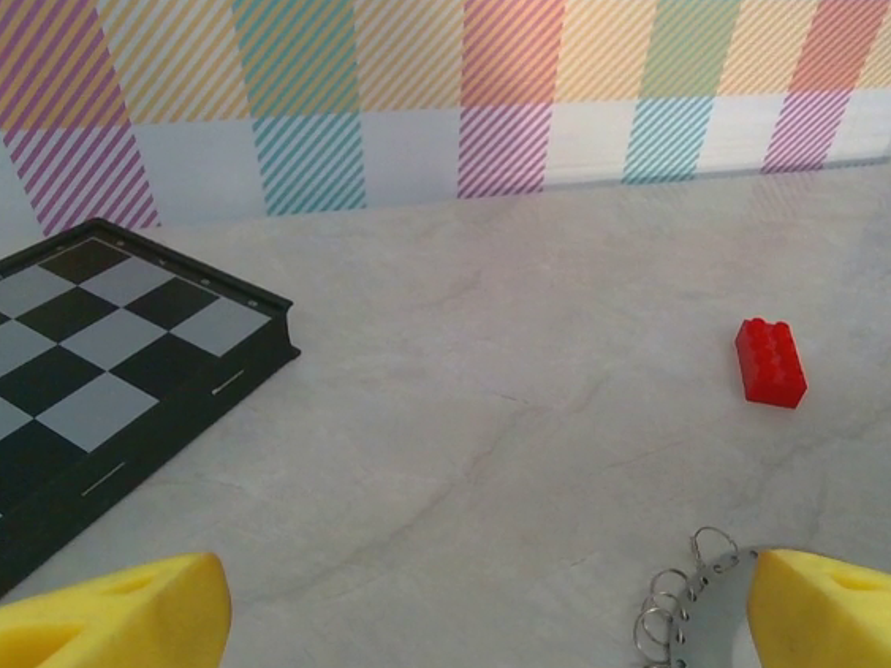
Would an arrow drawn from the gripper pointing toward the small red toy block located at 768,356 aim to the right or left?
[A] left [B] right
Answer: [B]
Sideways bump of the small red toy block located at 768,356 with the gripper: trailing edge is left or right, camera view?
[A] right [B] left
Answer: [B]
